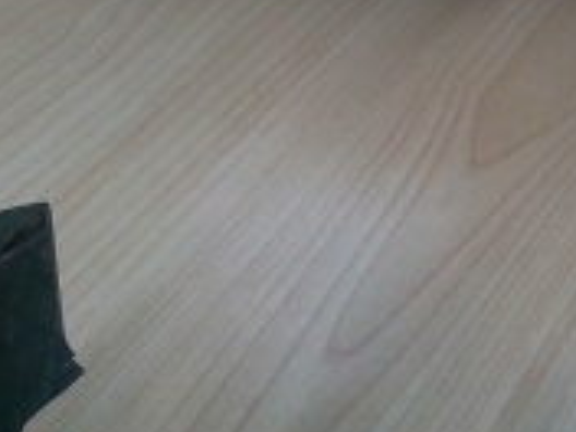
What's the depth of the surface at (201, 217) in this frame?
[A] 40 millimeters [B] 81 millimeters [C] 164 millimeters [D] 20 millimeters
[C]
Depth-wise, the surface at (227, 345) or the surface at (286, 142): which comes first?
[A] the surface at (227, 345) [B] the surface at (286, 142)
[A]
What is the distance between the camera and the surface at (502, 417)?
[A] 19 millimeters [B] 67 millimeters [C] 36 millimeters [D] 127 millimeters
[D]
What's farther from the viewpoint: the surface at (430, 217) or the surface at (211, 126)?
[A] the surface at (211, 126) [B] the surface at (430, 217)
[A]
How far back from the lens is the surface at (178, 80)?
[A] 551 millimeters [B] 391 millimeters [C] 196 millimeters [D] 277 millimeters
[C]
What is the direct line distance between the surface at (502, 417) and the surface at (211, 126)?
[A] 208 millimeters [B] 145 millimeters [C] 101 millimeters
[C]
